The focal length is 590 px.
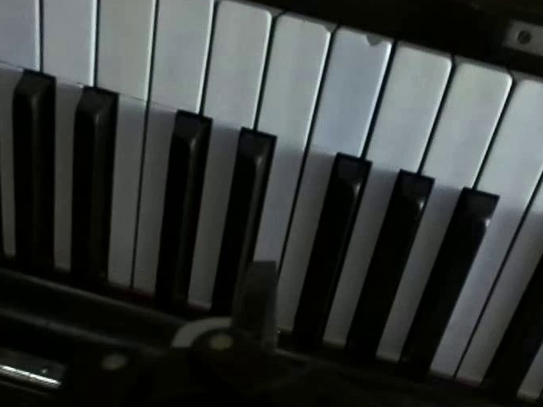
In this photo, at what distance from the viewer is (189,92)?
24.7cm

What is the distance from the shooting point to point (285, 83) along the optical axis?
23.6cm

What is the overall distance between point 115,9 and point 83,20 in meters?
0.01

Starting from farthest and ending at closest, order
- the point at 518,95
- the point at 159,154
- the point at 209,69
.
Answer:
the point at 159,154, the point at 209,69, the point at 518,95

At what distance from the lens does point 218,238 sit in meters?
0.27

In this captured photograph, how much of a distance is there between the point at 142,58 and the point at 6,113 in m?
0.07

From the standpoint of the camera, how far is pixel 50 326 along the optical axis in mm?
279

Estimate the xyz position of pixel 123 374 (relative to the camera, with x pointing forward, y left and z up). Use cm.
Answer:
(10.5, 2.6, -3.0)

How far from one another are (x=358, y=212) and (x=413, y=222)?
24 millimetres

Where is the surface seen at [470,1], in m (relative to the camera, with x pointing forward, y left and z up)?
(0.230, -0.079, 0.080)

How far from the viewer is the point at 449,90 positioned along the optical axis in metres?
0.22

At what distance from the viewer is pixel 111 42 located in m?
0.25

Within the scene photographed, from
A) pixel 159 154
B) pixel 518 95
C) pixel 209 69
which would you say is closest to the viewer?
pixel 518 95

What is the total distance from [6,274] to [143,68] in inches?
4.96

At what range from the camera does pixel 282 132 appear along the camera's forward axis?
24.5 centimetres

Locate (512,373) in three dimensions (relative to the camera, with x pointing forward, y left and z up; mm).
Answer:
(265, -113, -80)

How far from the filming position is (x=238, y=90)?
242mm

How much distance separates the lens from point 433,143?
9.18 inches

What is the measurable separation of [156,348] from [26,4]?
15.6 centimetres

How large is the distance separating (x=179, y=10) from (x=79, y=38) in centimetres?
4.5

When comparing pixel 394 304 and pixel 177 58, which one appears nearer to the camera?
pixel 177 58
